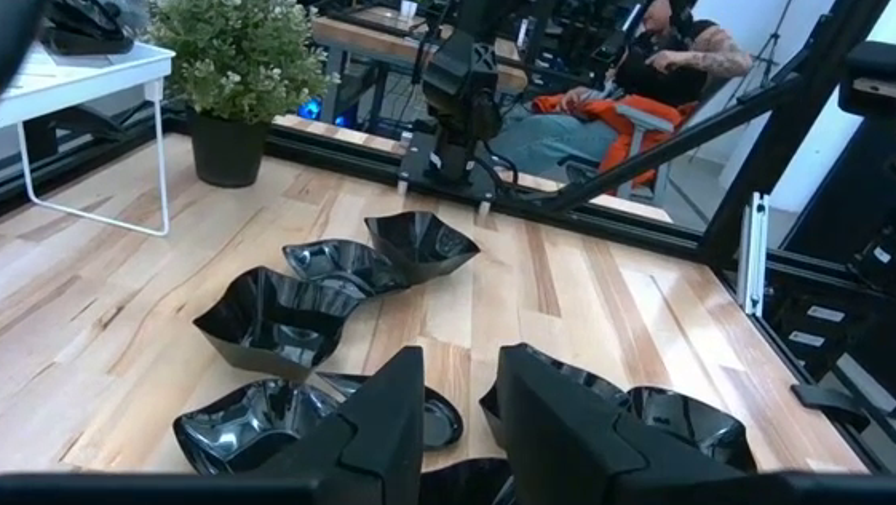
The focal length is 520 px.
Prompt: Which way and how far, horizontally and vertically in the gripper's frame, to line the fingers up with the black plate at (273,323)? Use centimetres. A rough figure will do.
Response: 12 cm to the left and 10 cm down

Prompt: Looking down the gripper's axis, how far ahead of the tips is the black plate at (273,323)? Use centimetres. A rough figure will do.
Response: 25 cm

